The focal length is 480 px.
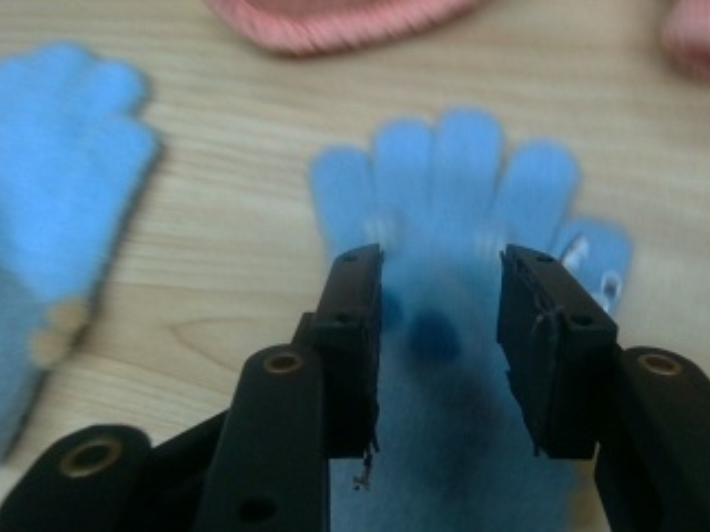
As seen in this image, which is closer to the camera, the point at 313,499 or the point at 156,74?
the point at 313,499

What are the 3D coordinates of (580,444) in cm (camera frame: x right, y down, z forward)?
(3.5, 2.8, 7.3)

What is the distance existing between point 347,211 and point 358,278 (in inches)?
2.12

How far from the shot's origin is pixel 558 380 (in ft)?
0.233

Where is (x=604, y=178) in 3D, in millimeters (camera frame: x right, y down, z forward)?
(73, -26, 136)

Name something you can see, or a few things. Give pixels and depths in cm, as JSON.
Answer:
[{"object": "blue glove", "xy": [458, 222], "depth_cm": 11.8}]

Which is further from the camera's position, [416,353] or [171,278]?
[171,278]

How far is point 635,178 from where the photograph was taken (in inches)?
5.29

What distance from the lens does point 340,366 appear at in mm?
74

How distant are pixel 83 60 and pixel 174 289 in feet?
0.310

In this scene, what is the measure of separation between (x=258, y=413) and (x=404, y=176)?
0.288 ft

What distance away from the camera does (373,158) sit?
0.147 metres

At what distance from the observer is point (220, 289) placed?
14.3 centimetres

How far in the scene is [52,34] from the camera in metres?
0.190

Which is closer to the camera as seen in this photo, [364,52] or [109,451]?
[109,451]

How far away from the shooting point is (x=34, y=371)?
13.3cm

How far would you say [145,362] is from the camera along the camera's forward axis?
13.9 cm

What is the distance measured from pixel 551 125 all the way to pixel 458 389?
0.092m
